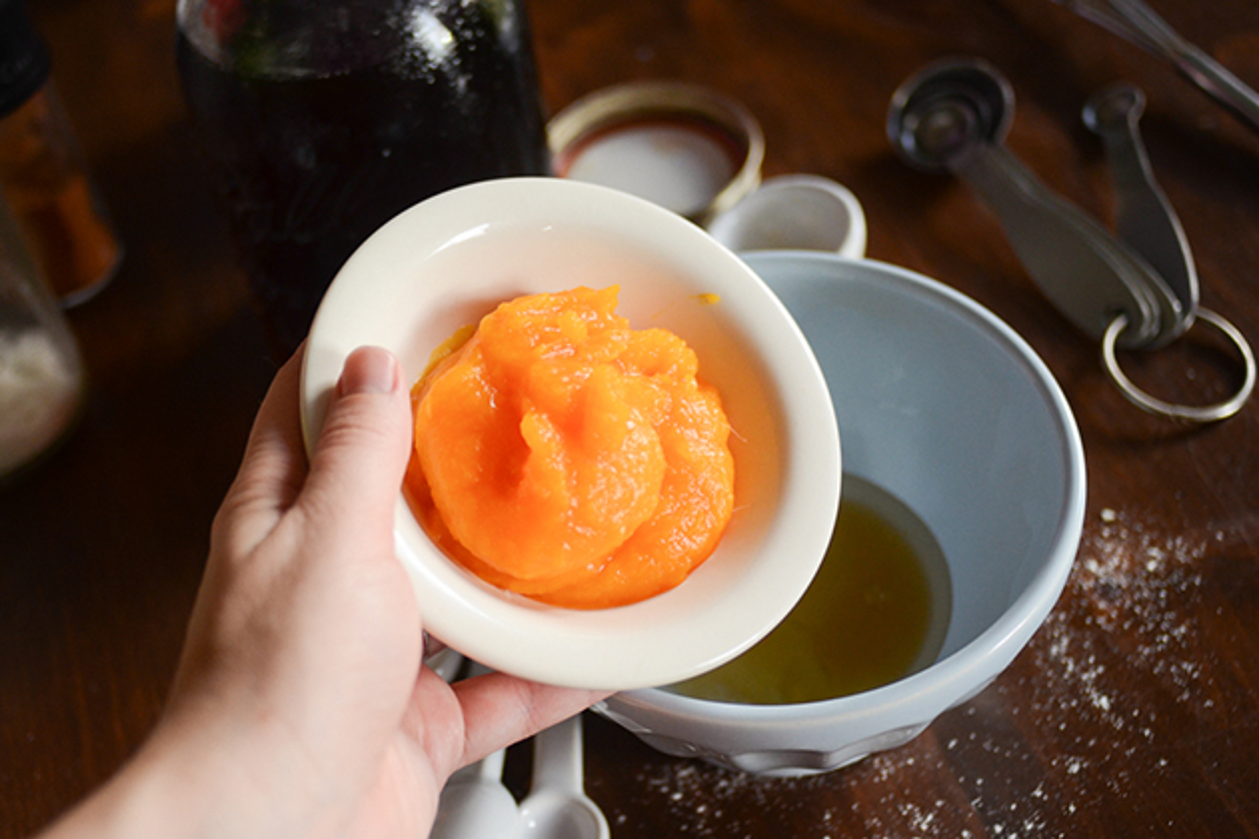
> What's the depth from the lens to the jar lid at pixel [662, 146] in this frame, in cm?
46.2
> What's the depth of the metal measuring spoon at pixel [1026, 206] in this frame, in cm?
40.9
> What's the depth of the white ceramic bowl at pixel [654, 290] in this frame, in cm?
30.3
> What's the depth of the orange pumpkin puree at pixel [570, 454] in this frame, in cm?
27.5
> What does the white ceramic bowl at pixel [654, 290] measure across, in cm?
11.7
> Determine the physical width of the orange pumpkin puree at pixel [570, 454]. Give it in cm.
7.0
